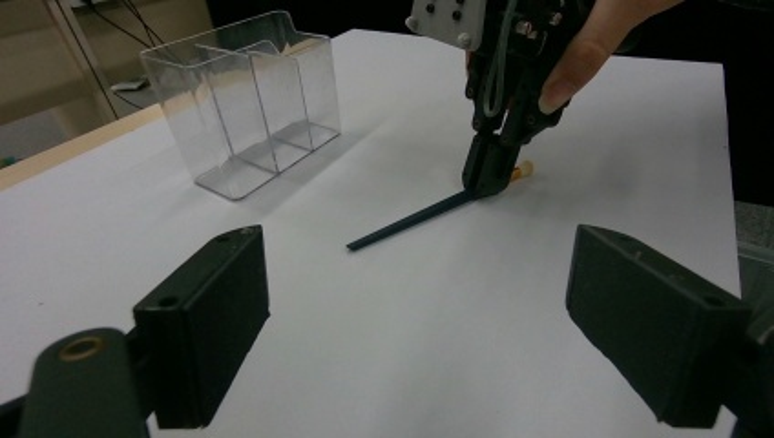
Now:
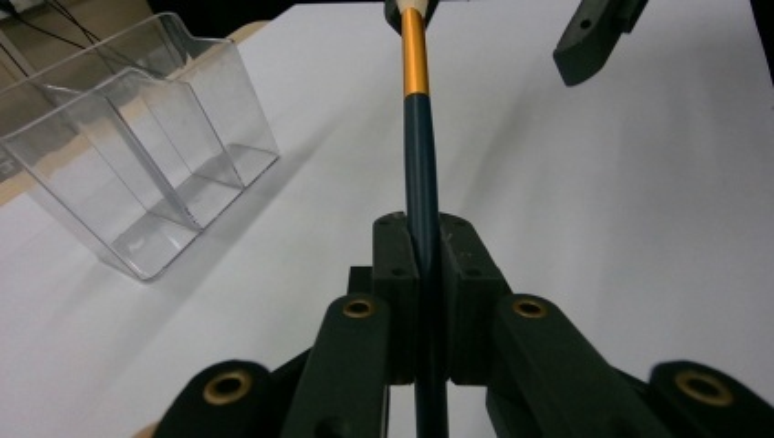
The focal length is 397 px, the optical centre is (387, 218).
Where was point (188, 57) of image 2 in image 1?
[287, 46]
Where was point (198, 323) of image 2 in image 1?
[276, 231]
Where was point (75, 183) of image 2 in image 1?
[216, 110]
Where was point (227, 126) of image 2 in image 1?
[310, 100]
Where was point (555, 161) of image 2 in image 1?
[556, 162]
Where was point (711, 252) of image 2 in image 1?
[661, 229]
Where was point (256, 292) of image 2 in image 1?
[321, 217]
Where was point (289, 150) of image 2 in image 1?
[347, 130]
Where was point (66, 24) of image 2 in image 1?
[132, 20]
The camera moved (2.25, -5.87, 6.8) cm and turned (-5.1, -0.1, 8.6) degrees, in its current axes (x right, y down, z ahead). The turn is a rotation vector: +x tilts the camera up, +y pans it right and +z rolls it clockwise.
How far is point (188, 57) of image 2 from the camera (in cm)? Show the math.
In image 1: (287, 46)
Lens distortion: small
Without the rotation = (287, 46) rotated by (5.1, 0.1, -8.6) degrees = (255, 20)
Disparity in x = 255 - 188 = 67 px
Pixels from centre = 255 - 387 = -132 px
Depth = (focal length * move right - pixels from centre * move ahead) / disparity = (397 * 2.25 - (-132) * 6.8) / 67 = (893.25 - (-897.6)) / 67 = 1790.85 / 67 = 26.7 cm
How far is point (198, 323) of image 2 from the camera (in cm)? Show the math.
In image 1: (276, 231)
Lens distortion: small
Without the rotation = (276, 231) rotated by (5.1, 0.1, -8.6) degrees = (277, 212)
Disparity in y = 212 - 323 = -111 px
Pixels from centre = 212 - 218 = -6 px
Depth = (focal length * move down - pixels from centre * move ahead) / disparity = (397 * (-5.87) - (-6) * 6.8) / (-111) = (-2330.39 - (-40.8)) / (-111) = -2289.59 / (-111) = 20.6 cm
